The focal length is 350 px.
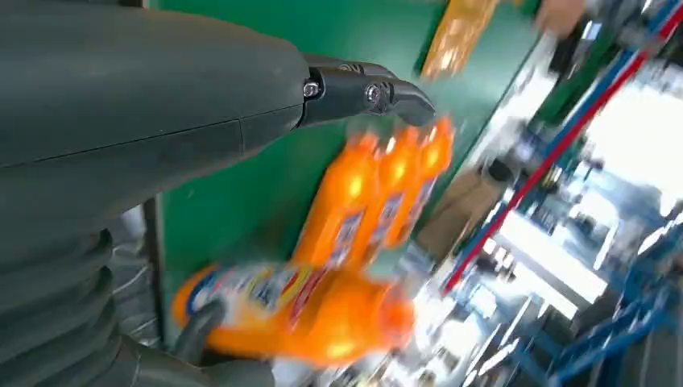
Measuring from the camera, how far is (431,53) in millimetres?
438

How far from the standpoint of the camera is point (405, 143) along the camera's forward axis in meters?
0.503

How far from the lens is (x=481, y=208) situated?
993mm

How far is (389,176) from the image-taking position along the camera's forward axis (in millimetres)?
494

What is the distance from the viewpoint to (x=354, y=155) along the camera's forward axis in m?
0.434

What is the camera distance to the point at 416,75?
1.472 ft

